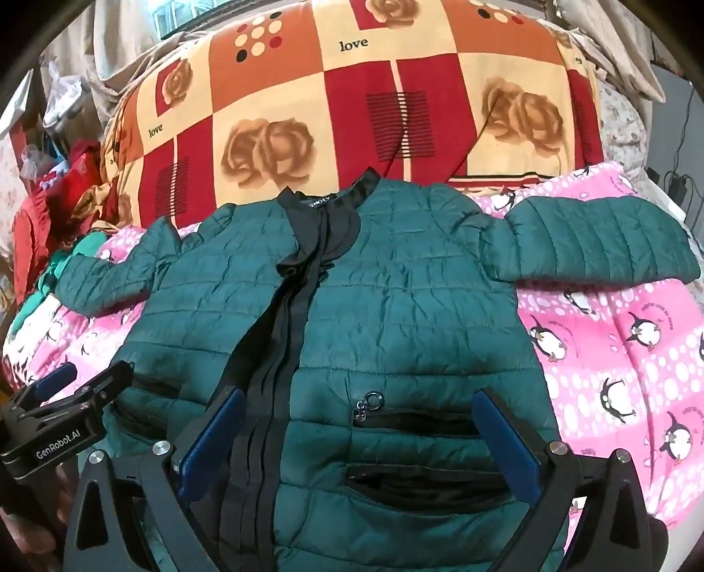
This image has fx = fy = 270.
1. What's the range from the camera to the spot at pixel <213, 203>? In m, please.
Around 0.482 m
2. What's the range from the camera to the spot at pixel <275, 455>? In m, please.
Around 0.162 m
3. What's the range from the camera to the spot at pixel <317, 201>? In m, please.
Around 0.405 m
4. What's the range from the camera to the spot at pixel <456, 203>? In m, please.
Around 0.348 m
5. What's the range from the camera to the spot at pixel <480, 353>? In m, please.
Around 0.198 m
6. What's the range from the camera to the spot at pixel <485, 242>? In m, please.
Around 0.265 m
